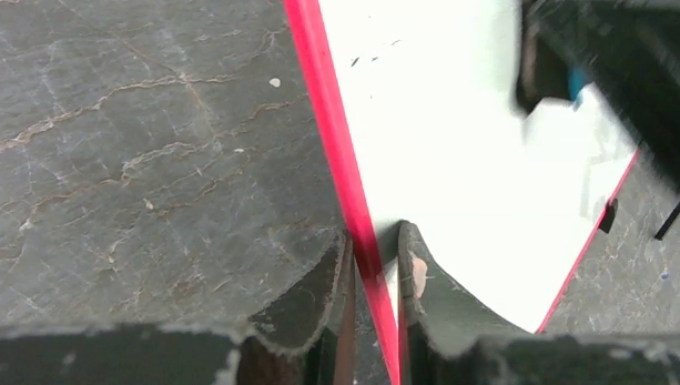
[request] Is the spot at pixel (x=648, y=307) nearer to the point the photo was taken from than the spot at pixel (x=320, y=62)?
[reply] No.
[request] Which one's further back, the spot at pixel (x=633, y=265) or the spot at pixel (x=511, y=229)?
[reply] The spot at pixel (x=633, y=265).
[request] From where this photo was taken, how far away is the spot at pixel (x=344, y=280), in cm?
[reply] 10.4 centimeters.
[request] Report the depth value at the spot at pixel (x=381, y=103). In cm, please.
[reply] 11.8 centimeters.
